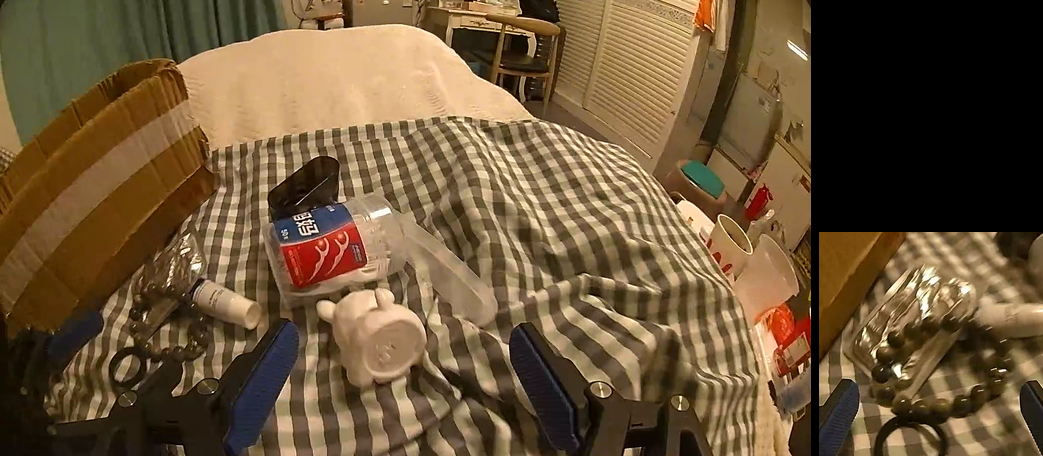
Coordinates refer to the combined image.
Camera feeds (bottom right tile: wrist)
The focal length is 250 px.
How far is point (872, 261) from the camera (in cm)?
20.0
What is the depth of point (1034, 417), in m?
0.10
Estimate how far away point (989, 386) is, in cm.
14.2
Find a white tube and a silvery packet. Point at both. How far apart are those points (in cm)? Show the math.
White tube: pixel (1023, 319), depth: about 15.4 cm
Silvery packet: pixel (908, 320), depth: about 16.4 cm
Offset across the image: about 7.4 cm
Depth offset = 16.4 - 15.4 = 1.0 cm
Total distance = sqrt(offset across the image^2 + depth offset^2) = sqrt(7.4^2 + 1.0^2) = 7.5 cm
